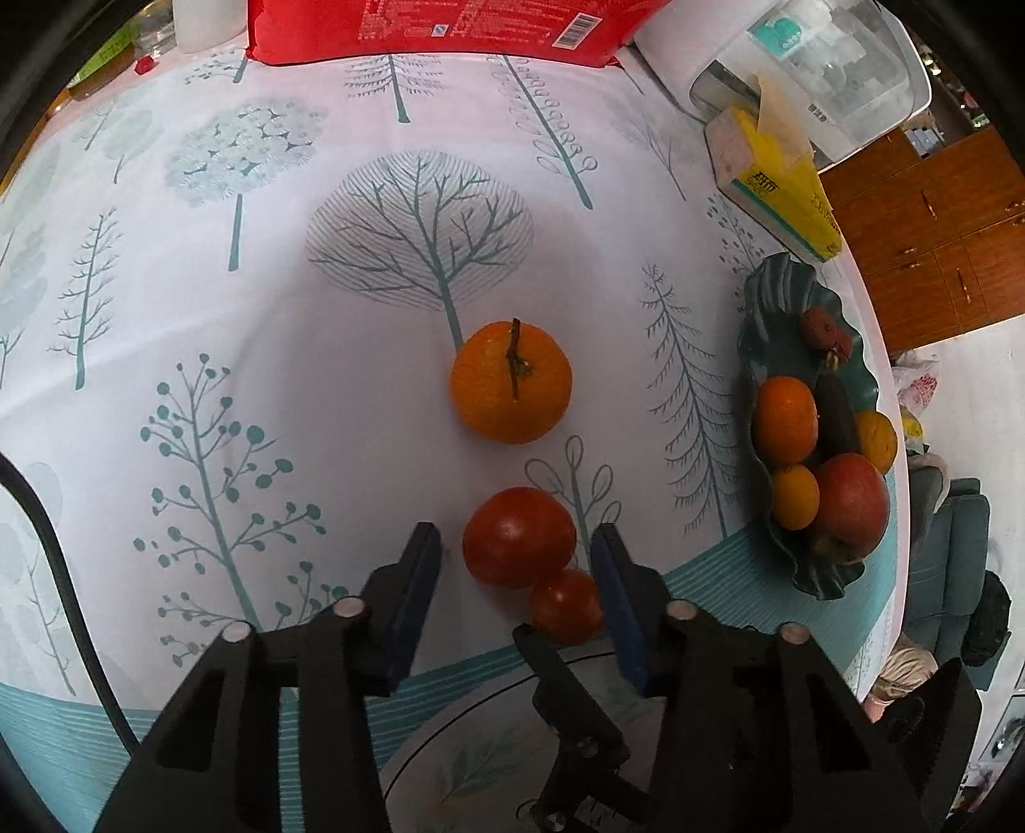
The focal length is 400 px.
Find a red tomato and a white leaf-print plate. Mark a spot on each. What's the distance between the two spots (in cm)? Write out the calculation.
Red tomato: at (517, 539), depth ≈ 11.2 cm
White leaf-print plate: at (475, 767), depth ≈ 11.8 cm
Offset in the image plane ≈ 10.7 cm
Depth offset = 11.8 − 11.2 = 0.6 cm
Total distance = √(offset in the image plane² + depth offset²) = √(10.7² + 0.6²) = 10.7 cm
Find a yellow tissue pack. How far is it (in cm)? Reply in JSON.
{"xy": [763, 163], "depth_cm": 19.1}
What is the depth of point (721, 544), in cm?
17.5
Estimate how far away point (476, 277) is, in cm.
14.8
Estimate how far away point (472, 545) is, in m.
0.116
